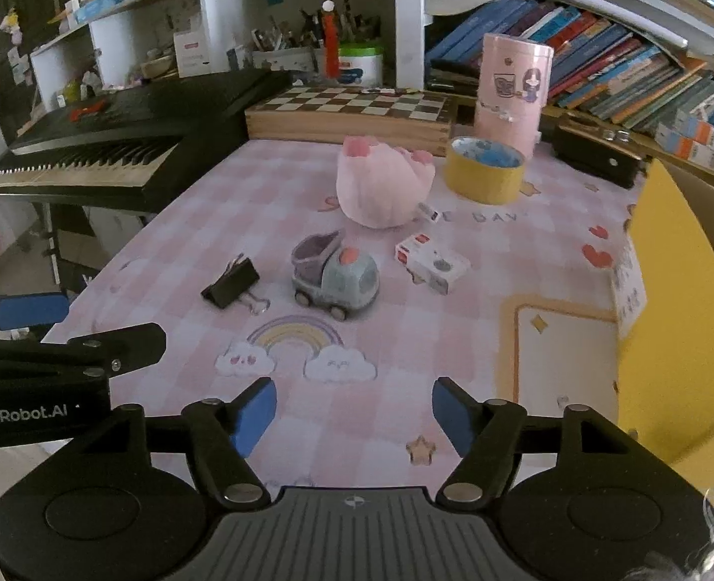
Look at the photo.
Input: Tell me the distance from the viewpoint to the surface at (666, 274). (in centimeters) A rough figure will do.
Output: I'd estimate 17 cm.
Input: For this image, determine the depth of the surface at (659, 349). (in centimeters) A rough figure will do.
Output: Somewhere near 16 cm.
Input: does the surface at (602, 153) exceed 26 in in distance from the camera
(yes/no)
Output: no
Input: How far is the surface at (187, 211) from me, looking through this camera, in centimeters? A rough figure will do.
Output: Somewhere near 37 cm.
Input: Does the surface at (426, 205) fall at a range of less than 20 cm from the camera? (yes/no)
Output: no
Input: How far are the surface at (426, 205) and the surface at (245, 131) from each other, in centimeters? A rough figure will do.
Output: 34 cm or so.
